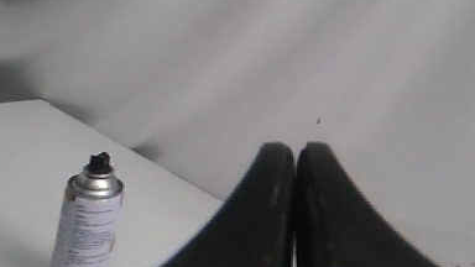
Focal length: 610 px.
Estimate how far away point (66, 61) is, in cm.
115.4
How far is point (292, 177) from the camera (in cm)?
10.1
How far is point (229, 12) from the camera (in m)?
0.925
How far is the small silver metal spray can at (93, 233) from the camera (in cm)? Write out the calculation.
Physical span ≈ 5.5 cm
Endpoints: (59, 227), (113, 237)
Span in the image = √((113 - 59)² + (237 - 227)²) = 55 px
Distance from the camera = focal length × physical span / span in the image = 610 × 5.5 / 55 = 61.0 cm
